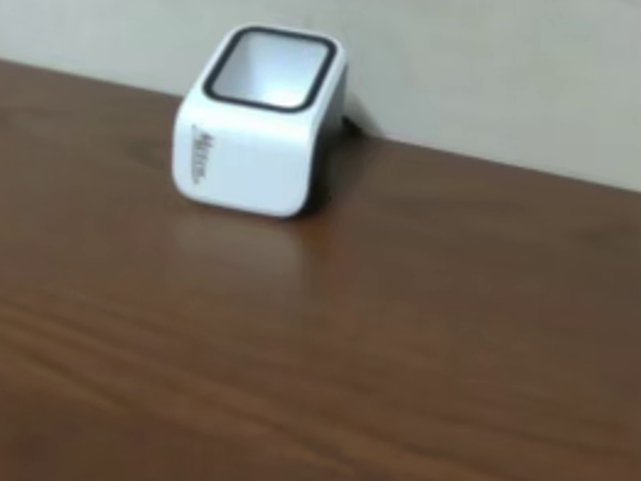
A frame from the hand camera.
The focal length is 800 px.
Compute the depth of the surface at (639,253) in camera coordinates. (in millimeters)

497 millimeters from the camera.

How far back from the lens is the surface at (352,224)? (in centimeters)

About 50.7 centimeters.

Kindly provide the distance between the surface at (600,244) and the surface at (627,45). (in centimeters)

Straight line: 14.5 centimeters.

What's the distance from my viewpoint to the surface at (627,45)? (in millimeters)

Around 532 millimeters.

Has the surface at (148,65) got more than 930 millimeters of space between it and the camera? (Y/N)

N

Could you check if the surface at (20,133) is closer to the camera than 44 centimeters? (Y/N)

N

